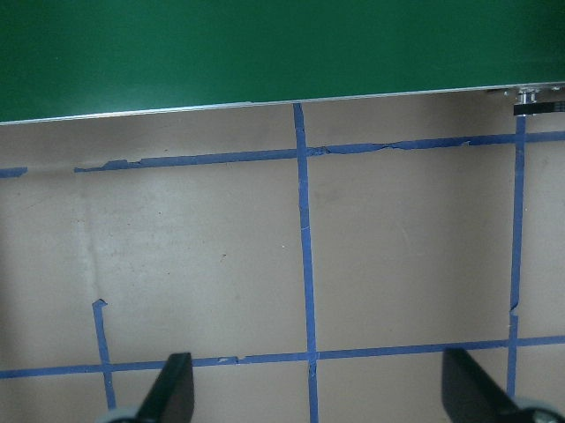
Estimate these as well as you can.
The surface at (439, 107) is how far from the camera? Roughly is fine. That's 45 cm.
What's the 3D distance the surface at (523, 300) to the surface at (341, 278)? Roughly is fine. The distance is about 22 cm.
Estimate how far from the lens the surface at (523, 300) is. Roughly is fine. Maybe 49 cm.
Of the surface at (211, 64) and the surface at (132, 241), which lies nearer to the camera? Going with the surface at (211, 64).
Depth to the surface at (237, 54), please. Roughly is fine. The depth is 36 cm.
